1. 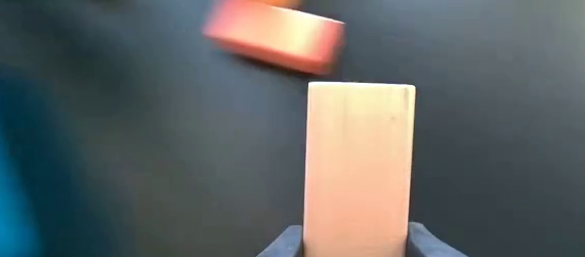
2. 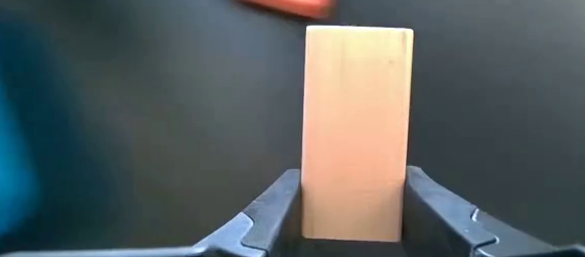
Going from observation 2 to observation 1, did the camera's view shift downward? no
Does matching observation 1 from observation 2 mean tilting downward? no
